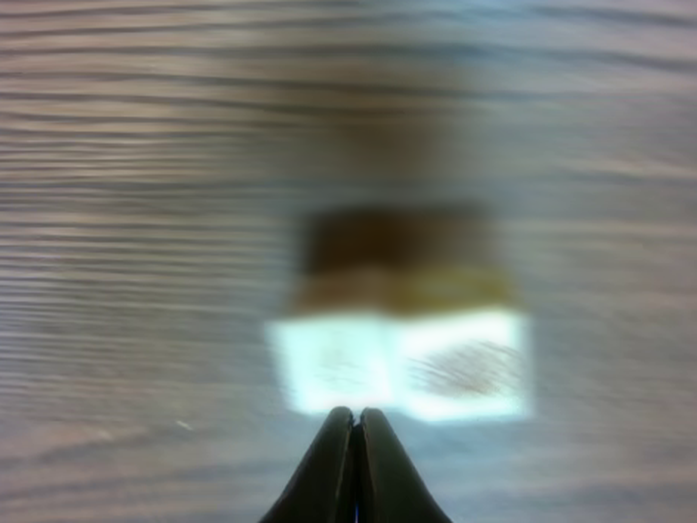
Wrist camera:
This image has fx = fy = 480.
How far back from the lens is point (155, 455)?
18.1 cm

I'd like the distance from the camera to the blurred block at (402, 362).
11.9 cm

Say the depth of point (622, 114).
12.2 cm

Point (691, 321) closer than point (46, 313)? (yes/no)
yes

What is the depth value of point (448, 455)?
16.7 cm

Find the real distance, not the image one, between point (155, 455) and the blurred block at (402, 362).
11.7 cm

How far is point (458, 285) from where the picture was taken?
13.1 cm

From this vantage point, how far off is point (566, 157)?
12.8 cm

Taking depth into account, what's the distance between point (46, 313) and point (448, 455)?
14.6 cm

